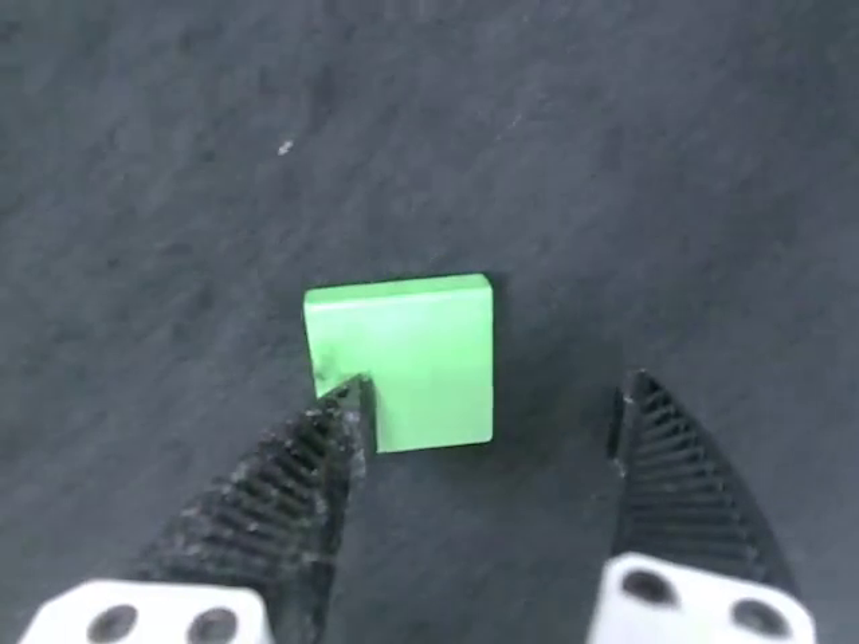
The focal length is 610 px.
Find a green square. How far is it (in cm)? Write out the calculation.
Position in the image: (404, 354)
Endpoints: (313, 374), (493, 357)
Apparent span = sqrt((493 - 313)^2 + (374 - 357)^2) = 181 px
Physical span ≈ 3.5 cm
Depth = focal length * physical span / apparent span = 610 * 3.5 / 181 = 11.8 cm
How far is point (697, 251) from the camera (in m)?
0.128
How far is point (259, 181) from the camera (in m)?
0.107
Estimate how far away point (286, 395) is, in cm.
12.3
